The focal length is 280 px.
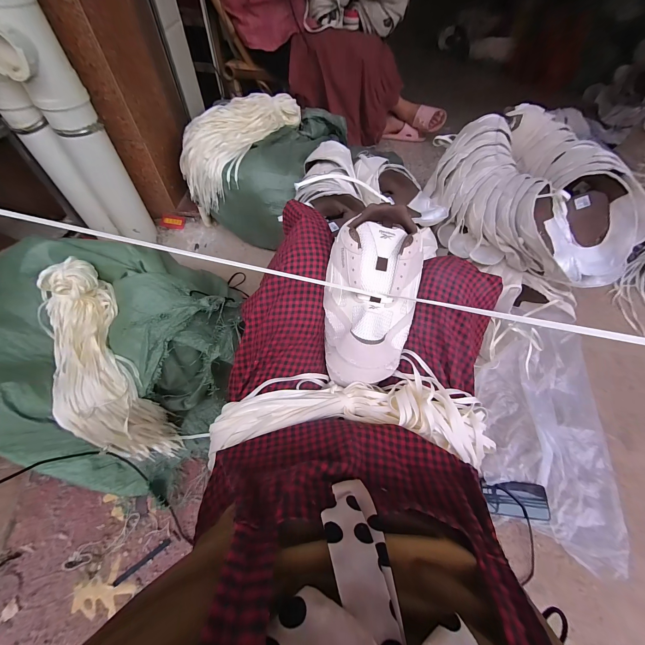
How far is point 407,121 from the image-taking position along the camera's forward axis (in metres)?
1.286

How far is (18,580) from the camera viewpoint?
0.598 m

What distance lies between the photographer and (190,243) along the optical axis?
3.341 ft

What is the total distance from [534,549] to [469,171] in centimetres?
89.5

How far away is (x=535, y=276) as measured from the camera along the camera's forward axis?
83.1 cm

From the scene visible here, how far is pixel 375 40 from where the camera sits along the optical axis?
992 mm

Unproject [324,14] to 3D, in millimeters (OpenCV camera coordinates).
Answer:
(6, -1105, 1008)

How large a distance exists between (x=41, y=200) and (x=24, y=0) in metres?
0.731

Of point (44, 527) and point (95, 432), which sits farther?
point (44, 527)

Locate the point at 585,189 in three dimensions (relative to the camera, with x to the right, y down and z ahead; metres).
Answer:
(0.643, -0.325, 0.687)

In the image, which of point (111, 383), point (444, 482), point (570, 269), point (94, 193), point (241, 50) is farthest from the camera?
point (241, 50)

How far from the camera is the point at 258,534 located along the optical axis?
0.202 meters

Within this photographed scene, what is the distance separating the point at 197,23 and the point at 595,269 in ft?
4.937

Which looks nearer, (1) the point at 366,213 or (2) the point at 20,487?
(1) the point at 366,213

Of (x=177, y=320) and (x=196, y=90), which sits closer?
(x=177, y=320)

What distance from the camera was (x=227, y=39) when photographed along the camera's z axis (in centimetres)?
106.3

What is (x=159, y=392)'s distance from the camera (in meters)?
0.631

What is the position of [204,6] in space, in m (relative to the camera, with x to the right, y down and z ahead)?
(-0.406, -1.088, 0.969)

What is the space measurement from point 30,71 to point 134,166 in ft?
1.027

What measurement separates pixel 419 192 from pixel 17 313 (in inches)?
40.25

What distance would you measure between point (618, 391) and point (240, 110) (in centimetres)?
141.8

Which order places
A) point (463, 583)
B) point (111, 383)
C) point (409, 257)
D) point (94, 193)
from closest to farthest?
point (463, 583) < point (409, 257) < point (111, 383) < point (94, 193)

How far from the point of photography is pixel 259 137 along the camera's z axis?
0.863m
